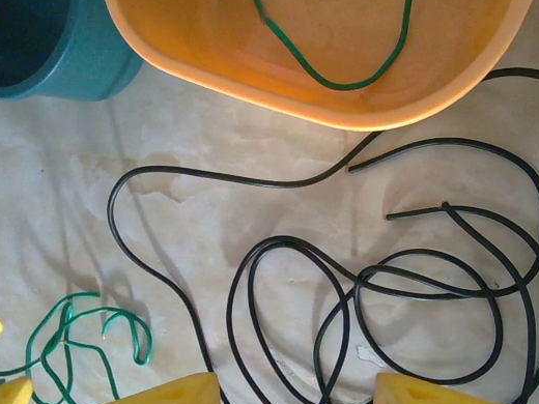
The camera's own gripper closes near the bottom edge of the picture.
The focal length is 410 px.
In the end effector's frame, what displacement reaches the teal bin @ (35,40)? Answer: Left: 6.4 inches; up: 2.9 inches; forward: 8.5 inches.
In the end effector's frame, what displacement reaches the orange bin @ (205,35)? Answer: Left: 1.8 inches; up: 3.0 inches; forward: 6.6 inches.
